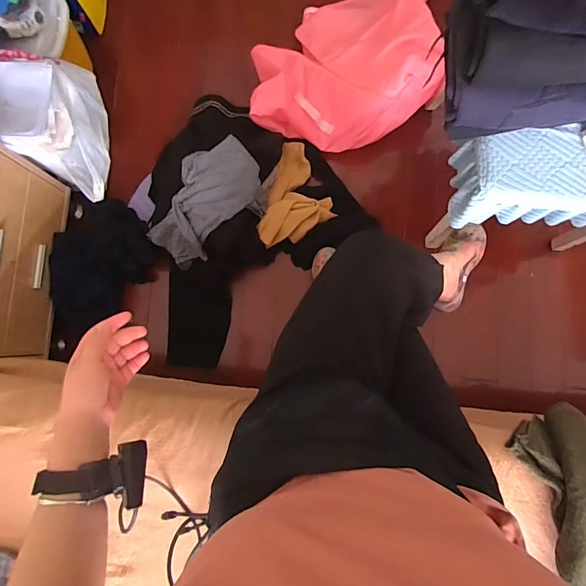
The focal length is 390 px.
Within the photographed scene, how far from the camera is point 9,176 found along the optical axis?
897 mm

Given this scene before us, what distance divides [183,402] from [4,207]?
0.637m

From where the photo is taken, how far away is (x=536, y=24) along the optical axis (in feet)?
1.770

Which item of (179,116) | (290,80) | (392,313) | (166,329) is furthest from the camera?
(179,116)

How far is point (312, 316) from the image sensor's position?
544mm

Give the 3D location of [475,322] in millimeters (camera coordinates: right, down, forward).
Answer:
(553, 88, 1185)

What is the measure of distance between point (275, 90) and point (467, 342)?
91.3 centimetres

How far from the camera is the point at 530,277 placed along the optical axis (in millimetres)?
1179

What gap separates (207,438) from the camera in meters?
0.664

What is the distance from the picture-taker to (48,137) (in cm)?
91.8

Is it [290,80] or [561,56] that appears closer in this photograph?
[561,56]

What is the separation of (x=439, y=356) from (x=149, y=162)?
114.1cm

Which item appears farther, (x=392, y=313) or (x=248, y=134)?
(x=248, y=134)

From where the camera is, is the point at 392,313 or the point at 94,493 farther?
the point at 392,313

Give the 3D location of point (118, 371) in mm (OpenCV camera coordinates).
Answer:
(-223, 100, 500)

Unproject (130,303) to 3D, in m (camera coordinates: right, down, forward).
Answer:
(-0.498, 0.032, 1.203)

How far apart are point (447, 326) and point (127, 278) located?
98.3 cm

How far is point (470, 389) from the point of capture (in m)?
1.110

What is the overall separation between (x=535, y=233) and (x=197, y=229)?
0.980 m

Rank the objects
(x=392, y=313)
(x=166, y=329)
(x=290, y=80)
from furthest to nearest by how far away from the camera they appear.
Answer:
1. (x=166, y=329)
2. (x=290, y=80)
3. (x=392, y=313)

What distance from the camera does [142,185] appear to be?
1244 mm

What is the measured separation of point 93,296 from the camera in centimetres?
115.3

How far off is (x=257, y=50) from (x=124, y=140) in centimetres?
52.3
